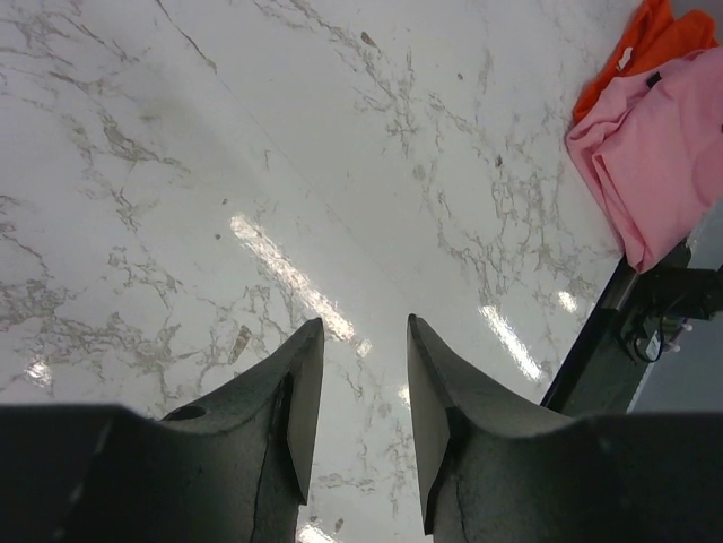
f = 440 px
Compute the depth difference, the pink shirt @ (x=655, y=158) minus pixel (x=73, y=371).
0.233 meters.
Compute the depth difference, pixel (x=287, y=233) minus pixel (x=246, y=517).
0.239 meters.
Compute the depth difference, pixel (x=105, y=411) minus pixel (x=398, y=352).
-0.328 meters.
